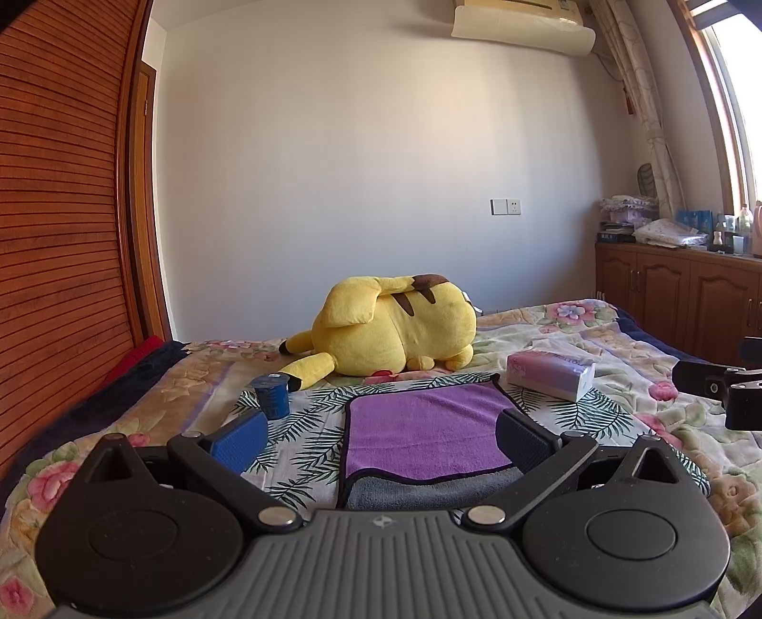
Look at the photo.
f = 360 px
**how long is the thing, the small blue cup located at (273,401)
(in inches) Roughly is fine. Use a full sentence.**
Physically, the small blue cup located at (273,401) is about 3 inches in length.

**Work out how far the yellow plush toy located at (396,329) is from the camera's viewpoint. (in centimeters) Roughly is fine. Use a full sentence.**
The distance from the camera to the yellow plush toy located at (396,329) is 77 centimeters.

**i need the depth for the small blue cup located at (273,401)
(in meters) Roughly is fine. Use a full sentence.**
The small blue cup located at (273,401) sits 0.55 meters from the camera.

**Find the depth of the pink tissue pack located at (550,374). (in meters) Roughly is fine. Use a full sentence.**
Looking through the camera, the pink tissue pack located at (550,374) is about 0.55 meters away.

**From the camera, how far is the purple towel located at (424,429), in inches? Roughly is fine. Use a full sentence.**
Along the camera's viewing axis, the purple towel located at (424,429) is 20 inches out.

